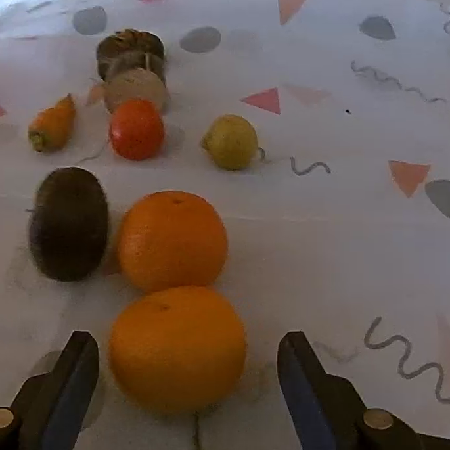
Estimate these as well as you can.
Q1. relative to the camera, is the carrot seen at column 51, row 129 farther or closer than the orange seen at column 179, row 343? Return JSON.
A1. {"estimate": "farther"}

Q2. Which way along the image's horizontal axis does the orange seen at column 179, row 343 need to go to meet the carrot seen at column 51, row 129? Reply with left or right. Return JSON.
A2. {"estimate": "left"}

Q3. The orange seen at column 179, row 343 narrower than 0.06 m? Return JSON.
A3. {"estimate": true}

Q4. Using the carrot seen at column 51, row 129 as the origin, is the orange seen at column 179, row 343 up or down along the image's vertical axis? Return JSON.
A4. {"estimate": "down"}

